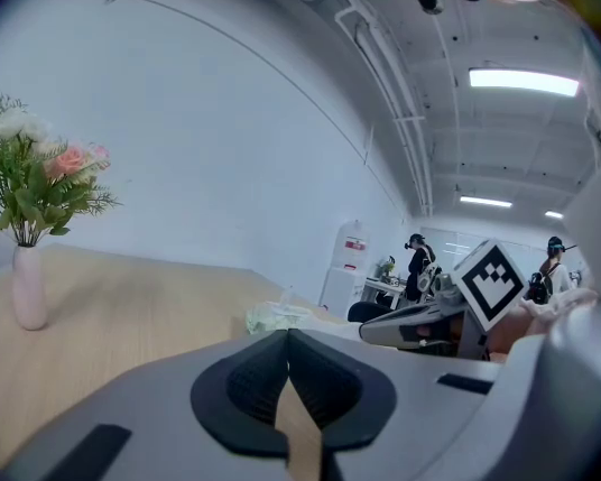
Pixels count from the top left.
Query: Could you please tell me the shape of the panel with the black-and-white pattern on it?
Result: Square
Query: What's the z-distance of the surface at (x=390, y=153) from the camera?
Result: approximately 2.58 m
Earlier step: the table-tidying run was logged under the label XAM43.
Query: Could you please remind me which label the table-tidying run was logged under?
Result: XAM43
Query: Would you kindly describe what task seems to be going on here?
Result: It isn't clear, but a gripper seems to be working at a table with a crumpled, pale item on it.
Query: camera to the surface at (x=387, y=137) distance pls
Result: approximately 2.46 m
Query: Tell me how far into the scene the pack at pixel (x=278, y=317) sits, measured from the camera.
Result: approximately 0.31 m
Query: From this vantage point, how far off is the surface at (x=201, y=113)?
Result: approximately 0.65 m
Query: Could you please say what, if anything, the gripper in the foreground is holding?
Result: The gripper does not appear to be holding anything.
